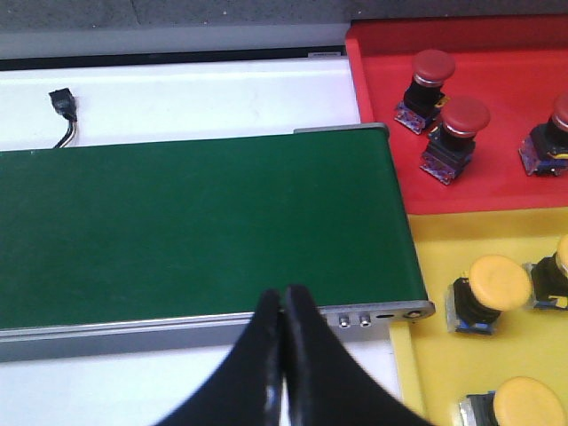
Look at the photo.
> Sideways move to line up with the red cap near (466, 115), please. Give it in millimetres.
right 144
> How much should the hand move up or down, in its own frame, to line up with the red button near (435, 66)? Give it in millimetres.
up 48
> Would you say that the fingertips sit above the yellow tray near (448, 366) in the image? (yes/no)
Yes.
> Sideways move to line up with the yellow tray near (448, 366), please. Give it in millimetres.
right 119
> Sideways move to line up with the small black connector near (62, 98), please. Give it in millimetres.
left 236
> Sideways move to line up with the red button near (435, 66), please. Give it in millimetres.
right 130
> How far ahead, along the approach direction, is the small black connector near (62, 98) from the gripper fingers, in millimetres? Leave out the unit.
374
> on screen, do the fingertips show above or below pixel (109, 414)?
Above.
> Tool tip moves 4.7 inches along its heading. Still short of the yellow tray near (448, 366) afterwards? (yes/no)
Yes.
